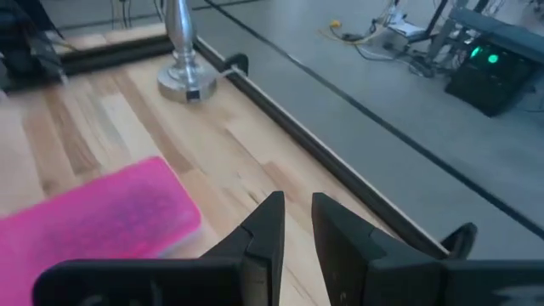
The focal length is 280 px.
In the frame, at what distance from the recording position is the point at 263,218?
8.0 centimetres

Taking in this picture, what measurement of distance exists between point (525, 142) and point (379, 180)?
133.8 centimetres

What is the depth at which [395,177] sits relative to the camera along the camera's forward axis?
65.59 inches

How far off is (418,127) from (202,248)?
2.05m

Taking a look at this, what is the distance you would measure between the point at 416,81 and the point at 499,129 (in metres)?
0.76

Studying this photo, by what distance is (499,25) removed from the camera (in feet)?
6.87

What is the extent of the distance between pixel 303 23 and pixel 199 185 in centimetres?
328.3

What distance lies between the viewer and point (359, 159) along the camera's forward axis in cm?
174.4

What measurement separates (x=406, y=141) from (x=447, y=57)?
4.078 feet

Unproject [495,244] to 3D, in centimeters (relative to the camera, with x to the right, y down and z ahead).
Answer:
(114.7, 46.0, 141.2)

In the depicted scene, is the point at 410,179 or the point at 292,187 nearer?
the point at 292,187

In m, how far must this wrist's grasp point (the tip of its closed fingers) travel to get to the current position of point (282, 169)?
0.39

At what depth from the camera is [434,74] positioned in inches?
101.12

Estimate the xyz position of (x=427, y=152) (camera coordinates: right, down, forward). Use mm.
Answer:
(1032, -16, 1839)

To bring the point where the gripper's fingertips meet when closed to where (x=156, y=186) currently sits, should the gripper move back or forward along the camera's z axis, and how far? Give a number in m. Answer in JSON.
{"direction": "forward", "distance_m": 0.256}

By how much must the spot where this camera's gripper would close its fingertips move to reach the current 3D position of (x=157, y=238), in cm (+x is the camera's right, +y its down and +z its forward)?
(-14.7, 8.1, 22.0)

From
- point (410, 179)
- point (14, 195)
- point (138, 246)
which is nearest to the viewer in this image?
point (138, 246)

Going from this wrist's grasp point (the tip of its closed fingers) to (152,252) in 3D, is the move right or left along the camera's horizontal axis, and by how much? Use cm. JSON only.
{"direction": "left", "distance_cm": 15.3}

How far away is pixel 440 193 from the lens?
63.34 inches

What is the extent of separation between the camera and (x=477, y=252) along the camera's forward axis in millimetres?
1372

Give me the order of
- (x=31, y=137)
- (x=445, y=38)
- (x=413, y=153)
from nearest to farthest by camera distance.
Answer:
(x=31, y=137)
(x=413, y=153)
(x=445, y=38)

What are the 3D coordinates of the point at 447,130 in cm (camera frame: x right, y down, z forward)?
(129.4, -18.0, 203.2)

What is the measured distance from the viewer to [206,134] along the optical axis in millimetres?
531

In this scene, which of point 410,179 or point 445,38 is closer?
point 410,179

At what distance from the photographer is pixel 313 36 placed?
9.930ft

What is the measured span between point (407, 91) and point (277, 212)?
260.7 cm

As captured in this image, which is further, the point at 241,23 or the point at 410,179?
the point at 241,23
